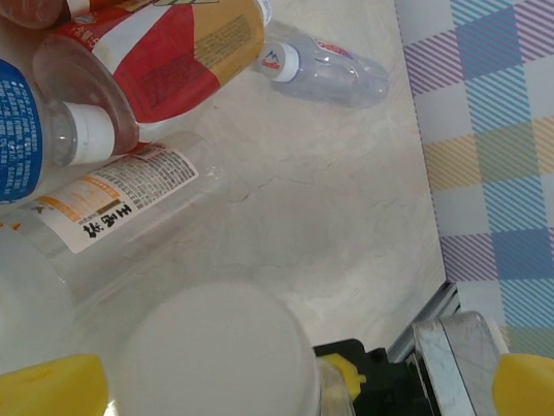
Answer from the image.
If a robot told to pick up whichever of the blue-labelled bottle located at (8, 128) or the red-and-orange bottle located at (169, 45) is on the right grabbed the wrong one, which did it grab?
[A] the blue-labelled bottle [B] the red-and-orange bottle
A
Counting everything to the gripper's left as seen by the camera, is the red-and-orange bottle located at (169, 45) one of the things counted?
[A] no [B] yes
B
